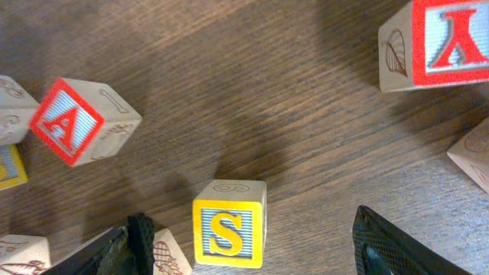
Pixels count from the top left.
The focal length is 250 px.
sideways alignment to the yellow cube near [12, 172]: left: 14.1 centimetres
lateral and vertical fingertip move to the yellow-faced cube near [230, 203]: left: 0.5 centimetres; up: 0.2 centimetres
measured depth of the yellow cube near [12, 172]: 15.1 centimetres
measured depth of the yellow-faced cube near [230, 203]: 10.3 centimetres
